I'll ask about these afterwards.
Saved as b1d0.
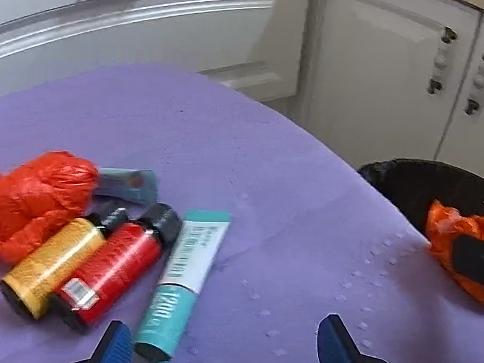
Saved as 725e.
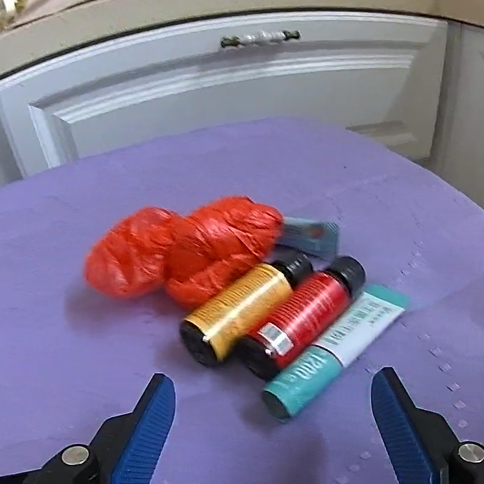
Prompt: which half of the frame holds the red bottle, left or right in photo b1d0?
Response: left

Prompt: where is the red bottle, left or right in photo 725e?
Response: right

